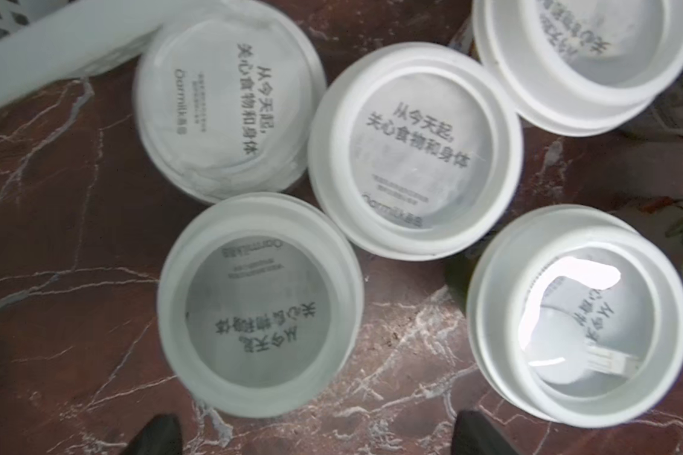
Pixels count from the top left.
camera range to the yogurt cup at (262,287)	14.2 centimeters.
the yogurt cup at (262,287) horizontal side vs hand	Left.
